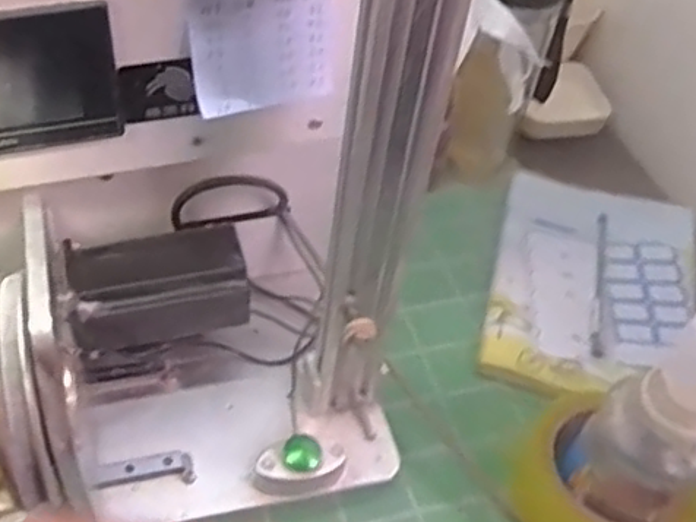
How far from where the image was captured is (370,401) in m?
0.581

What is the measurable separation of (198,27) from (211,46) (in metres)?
0.013

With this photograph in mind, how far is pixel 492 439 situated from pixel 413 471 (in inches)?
2.49

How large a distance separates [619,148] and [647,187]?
2.12 inches

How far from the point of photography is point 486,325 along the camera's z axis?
25.74 inches

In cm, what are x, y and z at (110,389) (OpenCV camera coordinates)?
(-16.8, 9.0, 56.8)

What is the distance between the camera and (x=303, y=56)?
1.413 feet

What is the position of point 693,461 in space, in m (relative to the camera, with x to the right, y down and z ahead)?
(0.176, 0.104, 0.480)

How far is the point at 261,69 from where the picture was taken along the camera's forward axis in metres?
0.427

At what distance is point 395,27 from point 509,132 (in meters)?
0.425

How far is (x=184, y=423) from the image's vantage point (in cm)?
57.0

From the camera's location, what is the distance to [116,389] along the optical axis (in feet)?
1.870

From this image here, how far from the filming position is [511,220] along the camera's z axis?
719 millimetres

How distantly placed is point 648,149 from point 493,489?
34.8 centimetres

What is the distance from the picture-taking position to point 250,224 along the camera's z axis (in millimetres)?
609

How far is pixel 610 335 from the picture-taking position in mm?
652

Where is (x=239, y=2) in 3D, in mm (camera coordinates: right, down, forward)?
(-55, -128, 399)
